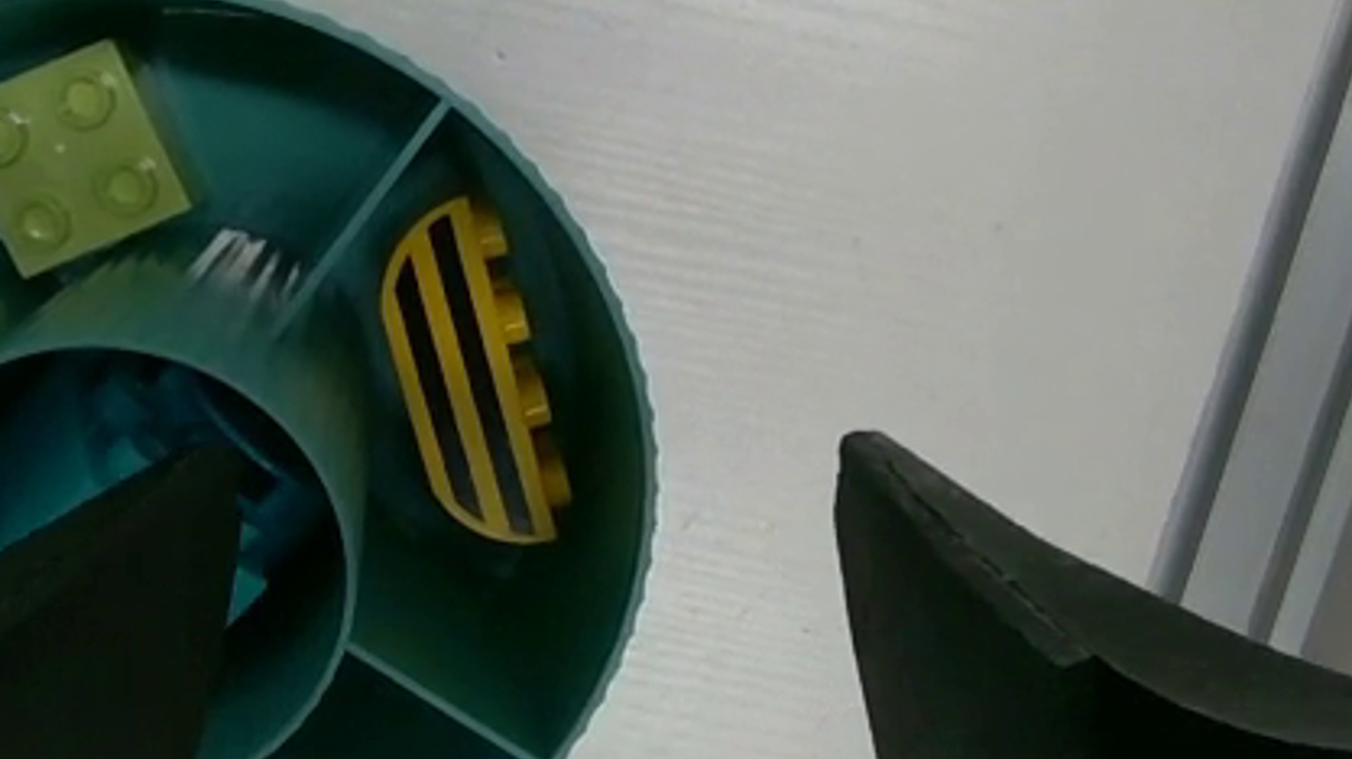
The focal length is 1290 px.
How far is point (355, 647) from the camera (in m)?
0.19
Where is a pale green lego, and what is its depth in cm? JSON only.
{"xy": [66, 160], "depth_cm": 21.6}
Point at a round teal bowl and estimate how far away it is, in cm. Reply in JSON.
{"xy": [426, 663], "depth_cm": 20.3}
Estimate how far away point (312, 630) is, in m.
0.18
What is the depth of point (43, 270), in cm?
22.0
